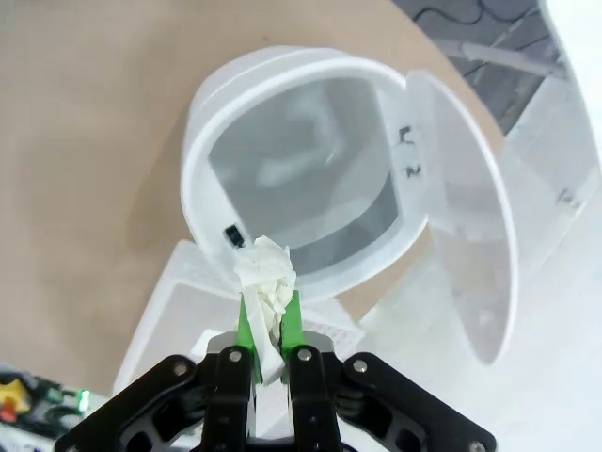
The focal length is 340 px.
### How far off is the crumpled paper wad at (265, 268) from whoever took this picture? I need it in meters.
0.131 meters

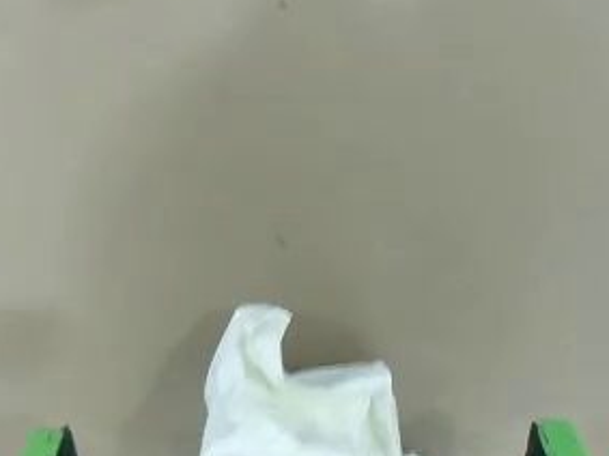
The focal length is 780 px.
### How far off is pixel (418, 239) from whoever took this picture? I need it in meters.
0.149 meters

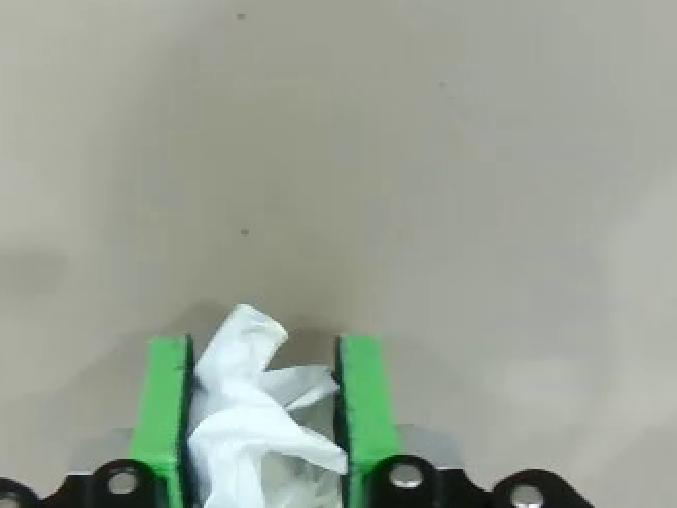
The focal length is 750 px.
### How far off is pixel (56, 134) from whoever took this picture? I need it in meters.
0.137 meters

